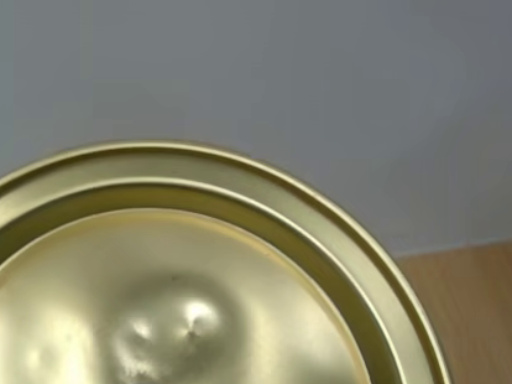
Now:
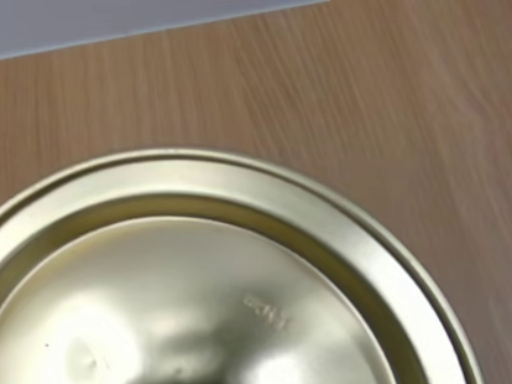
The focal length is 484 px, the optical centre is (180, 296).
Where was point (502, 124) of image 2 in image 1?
[467, 349]
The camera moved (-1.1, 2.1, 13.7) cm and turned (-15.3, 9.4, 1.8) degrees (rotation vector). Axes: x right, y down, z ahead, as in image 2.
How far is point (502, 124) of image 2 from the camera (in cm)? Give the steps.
In image 1: (467, 349)
Lens distortion: small
Corrected for the turn = (467, 349) rotated by (15.3, -9.4, -1.8) degrees = (369, 212)
Shift in x = 369 − 502 = -133 px
Pixels from centre = 369 − 180 = 189 px
Depth = (focal length × move right − pixels from centre × move ahead) / shift = (484 × (-1.1) − 189 × 13.7) / (-133) = (-532.4 − 2589.3) / (-133) = -3121.7 / (-133) = 23.5 cm
